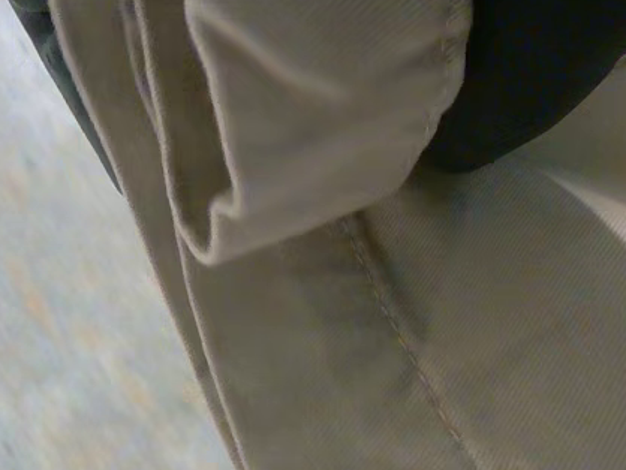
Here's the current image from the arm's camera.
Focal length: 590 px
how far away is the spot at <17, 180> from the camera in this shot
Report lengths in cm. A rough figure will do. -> 71
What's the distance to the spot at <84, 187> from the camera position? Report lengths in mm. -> 722
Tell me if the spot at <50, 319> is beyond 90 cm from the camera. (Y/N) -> N
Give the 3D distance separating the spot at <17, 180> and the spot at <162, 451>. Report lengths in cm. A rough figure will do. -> 37
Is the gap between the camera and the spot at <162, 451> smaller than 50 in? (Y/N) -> Y
